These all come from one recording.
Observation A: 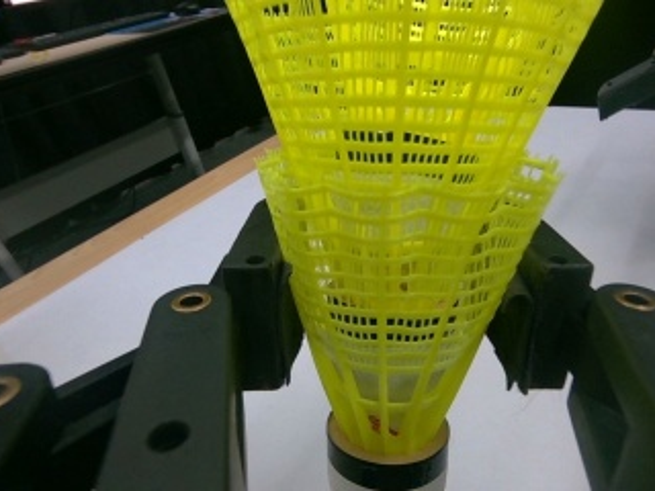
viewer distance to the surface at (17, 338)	33.5 cm.
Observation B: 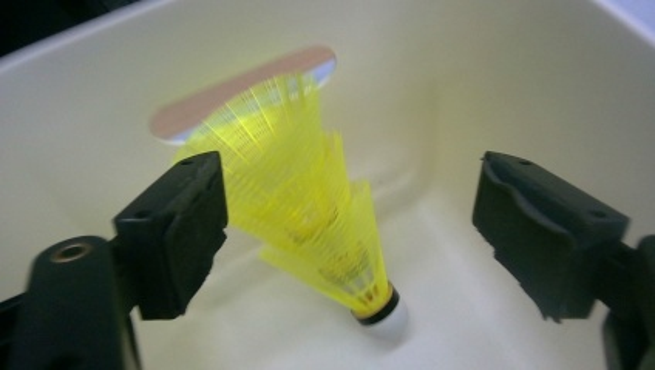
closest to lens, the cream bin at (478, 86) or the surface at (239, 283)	The cream bin at (478, 86).
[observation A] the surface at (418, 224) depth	6.8 cm.
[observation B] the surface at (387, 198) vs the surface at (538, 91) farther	The surface at (387, 198).
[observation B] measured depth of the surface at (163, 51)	11.2 cm.
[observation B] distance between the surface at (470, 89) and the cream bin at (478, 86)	0.6 cm.
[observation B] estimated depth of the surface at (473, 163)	16.4 cm.
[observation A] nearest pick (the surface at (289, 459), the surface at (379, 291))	The surface at (379, 291).
